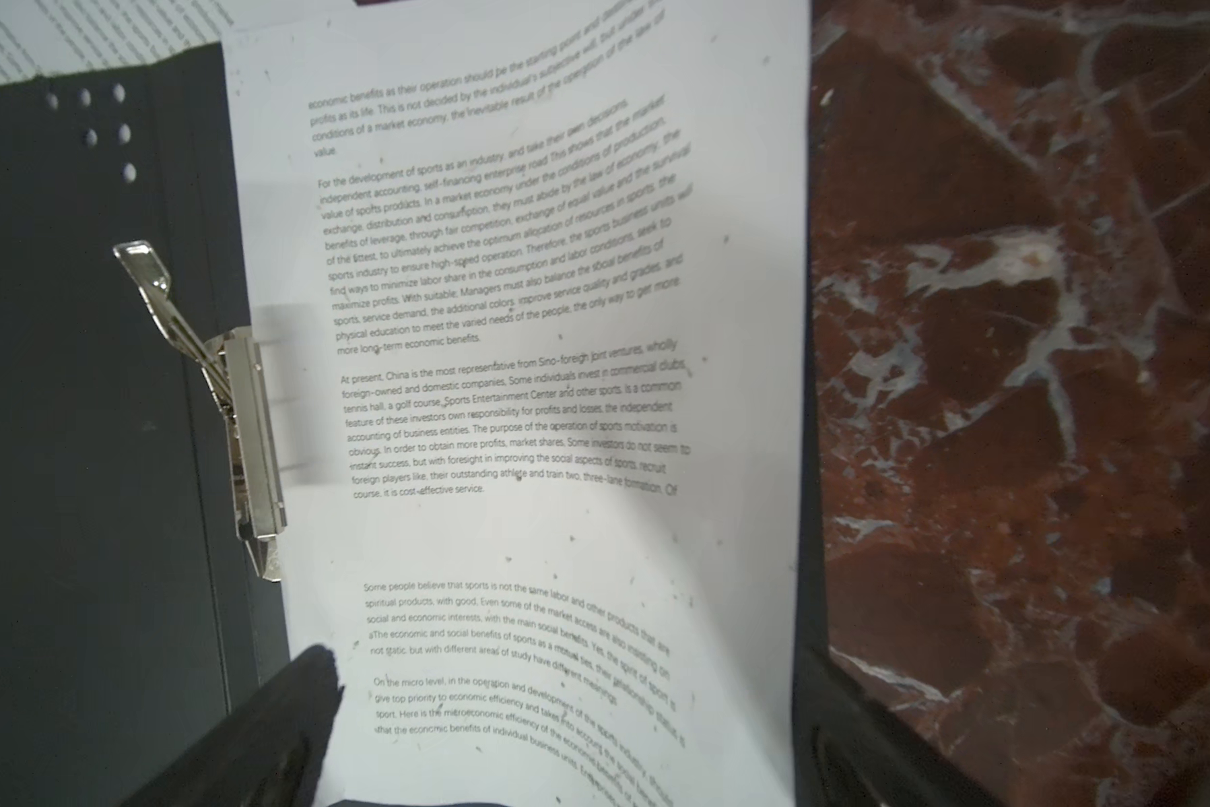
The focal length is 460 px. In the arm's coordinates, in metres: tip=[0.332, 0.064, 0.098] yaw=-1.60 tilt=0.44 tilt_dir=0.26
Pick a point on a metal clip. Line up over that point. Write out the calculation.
Metal clip: at (229, 358)
Where the gripper would land: (579, 534)
Error right in the picture ≈ -0.125 m
Error up in the picture ≈ 0.064 m
Picture right, in the arm's axes = (cos(yaw), sin(yaw)) = (cos(-1.60), sin(-1.60)) = (-0.029, -1.000)
Picture up, in the arm's axes = (-sin(yaw), cos(yaw)) = (1.000, -0.029)
Move = error right · picture right + error up · picture up = -0.125 · (-0.029, -1.000) + 0.064 · (1.000, -0.029) = (0.068, 0.123) m
Target = tip + move = (0.332, 0.064) + (0.068, 0.123) = (0.400, 0.187) m
Distance to move = √(0.068² + 0.123²) = 0.141 m
Already lined up (within 0.02 m)? 0.141 ≥ 0.02, so no
